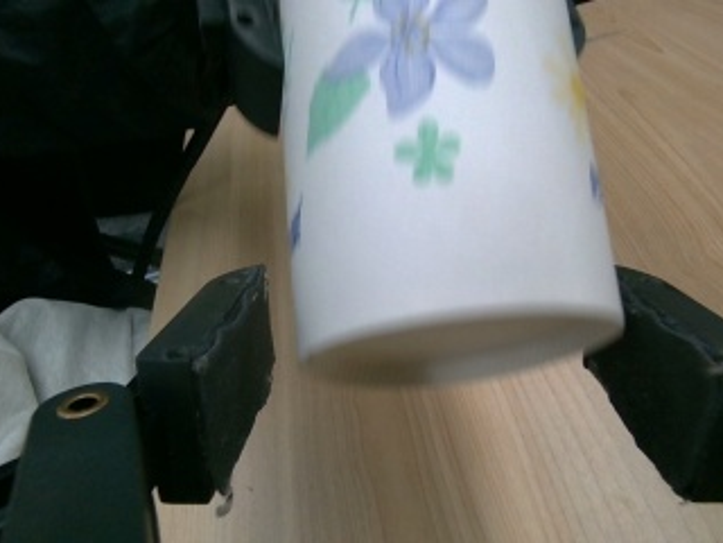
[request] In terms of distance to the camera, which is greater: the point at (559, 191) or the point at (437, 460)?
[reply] point at (437, 460)
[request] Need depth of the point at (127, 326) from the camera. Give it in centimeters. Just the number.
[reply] 34.4
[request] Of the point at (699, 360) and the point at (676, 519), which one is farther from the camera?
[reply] point at (676, 519)
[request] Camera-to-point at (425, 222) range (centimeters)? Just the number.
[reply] 7.5
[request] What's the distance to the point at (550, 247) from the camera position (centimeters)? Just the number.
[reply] 7.7
